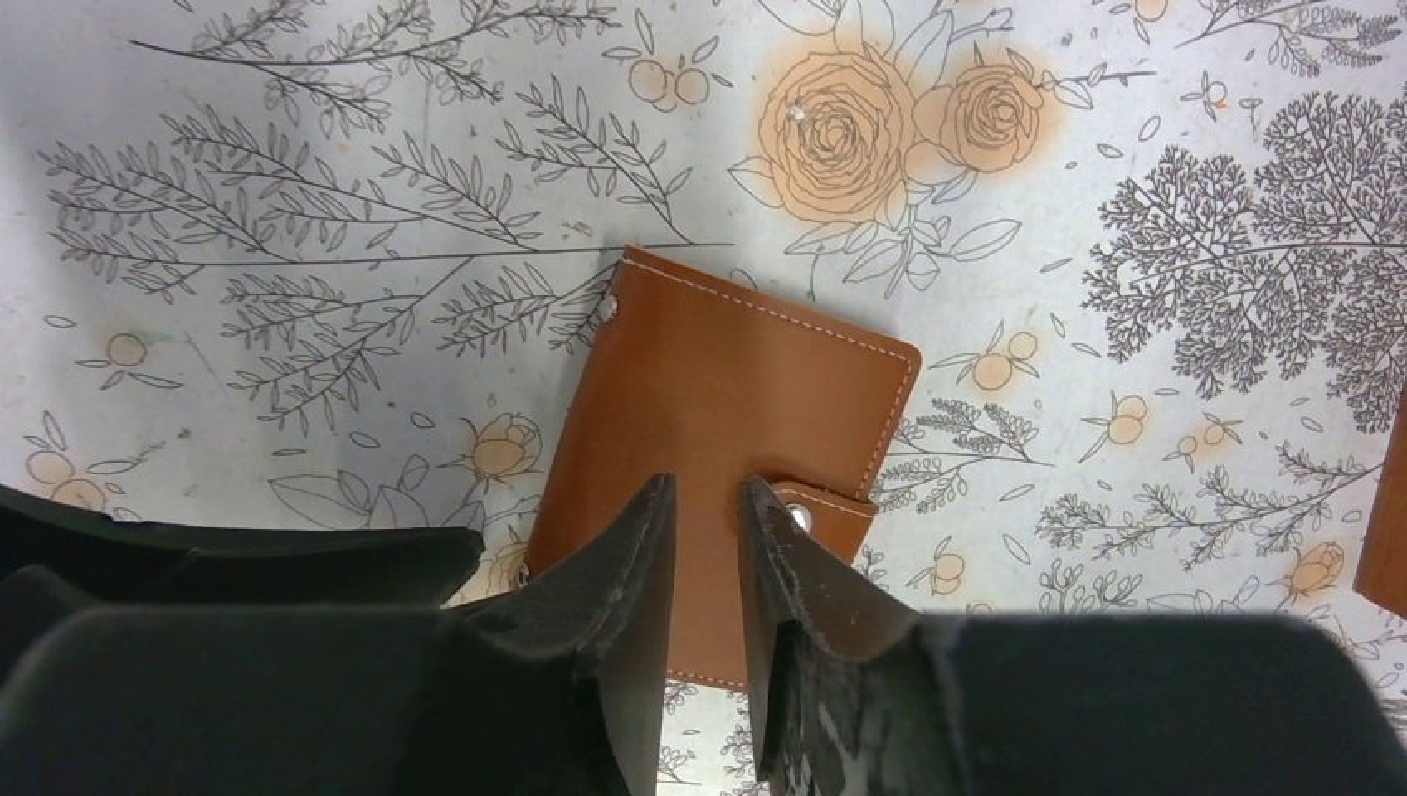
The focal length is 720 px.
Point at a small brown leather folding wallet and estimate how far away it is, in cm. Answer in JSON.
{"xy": [735, 388], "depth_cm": 18.0}
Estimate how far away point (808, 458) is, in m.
0.19
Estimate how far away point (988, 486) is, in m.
0.21
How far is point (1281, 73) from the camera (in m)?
0.19
